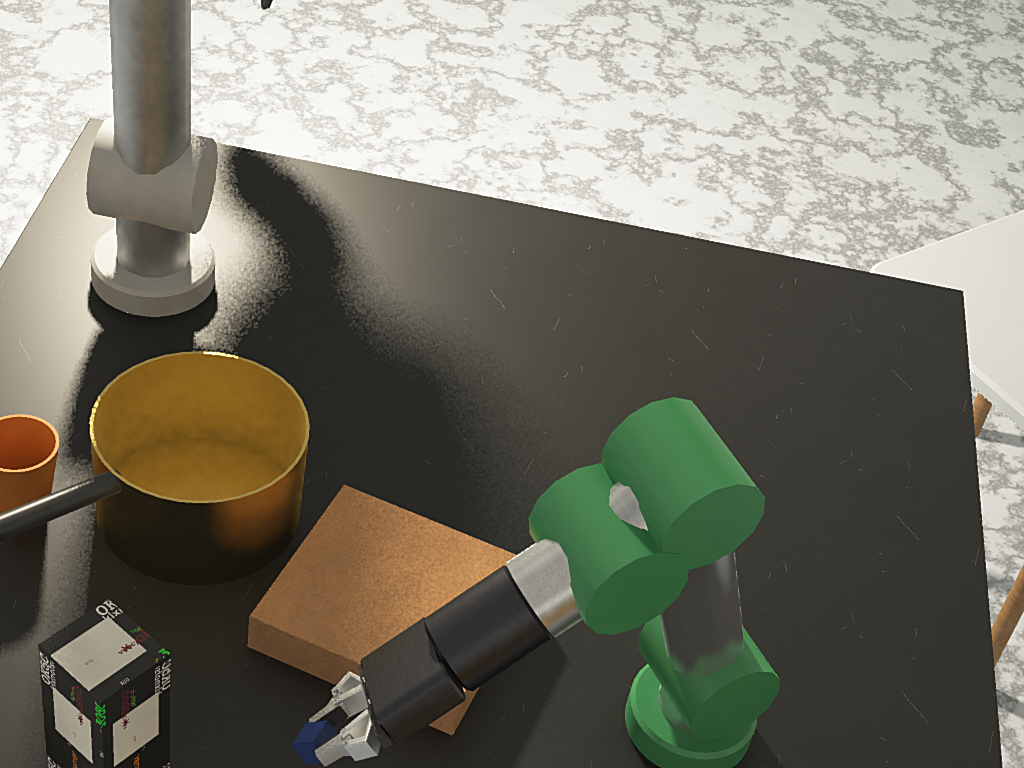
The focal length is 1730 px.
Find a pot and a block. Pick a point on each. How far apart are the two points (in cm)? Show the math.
Pot: at (190, 454), depth ≈ 172.2 cm
Block: at (312, 740), depth ≈ 129.7 cm
Difference across the image ≈ 26.1 cm
Depth difference = 172.2 − 129.7 = 42.5 cm
Straight-line distance = √(difference across the image² + depth difference²) = √(26.1² + 42.5²) = 49.9 cm
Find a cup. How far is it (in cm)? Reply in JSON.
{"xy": [25, 453], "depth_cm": 165.0}
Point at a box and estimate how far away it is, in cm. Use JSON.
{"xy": [366, 587], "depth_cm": 157.5}
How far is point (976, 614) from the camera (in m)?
1.714
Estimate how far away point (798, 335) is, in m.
1.997
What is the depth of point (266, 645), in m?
1.549
